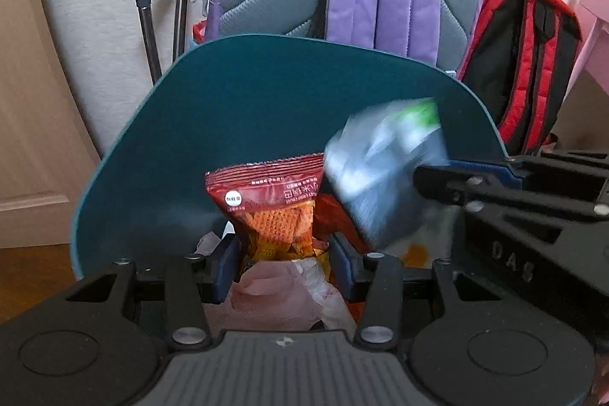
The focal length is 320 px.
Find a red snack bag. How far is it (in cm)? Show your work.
Location: (274, 205)
Edges: (263, 162), (273, 260)
Apparent size = √((273 - 263)² + (260 - 162)²) = 99 px
True size ≈ 4.4 cm
Depth = focal length · true size / apparent size = 320 · 4.4 / 99 = 14.2 cm
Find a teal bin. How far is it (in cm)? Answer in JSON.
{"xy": [184, 153], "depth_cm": 23.5}
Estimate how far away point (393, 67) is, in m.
0.235
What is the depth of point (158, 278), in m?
0.090
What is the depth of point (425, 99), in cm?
23.9
